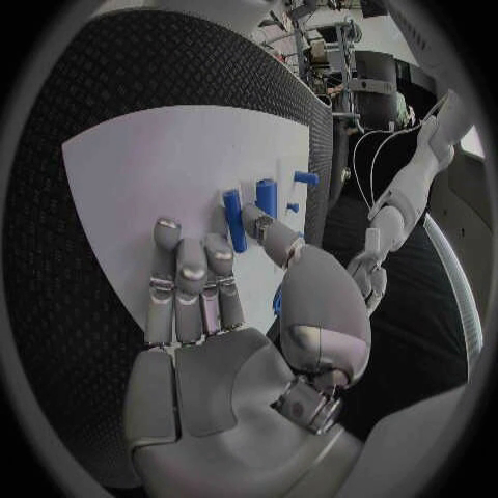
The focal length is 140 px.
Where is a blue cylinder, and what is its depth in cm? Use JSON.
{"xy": [267, 198], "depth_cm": 14.9}
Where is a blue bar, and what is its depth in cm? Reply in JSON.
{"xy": [237, 220], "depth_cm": 13.9}
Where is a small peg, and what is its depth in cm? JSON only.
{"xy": [303, 176], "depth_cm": 22.6}
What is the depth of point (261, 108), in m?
0.15
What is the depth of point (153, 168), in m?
0.08
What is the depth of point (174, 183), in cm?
10.0
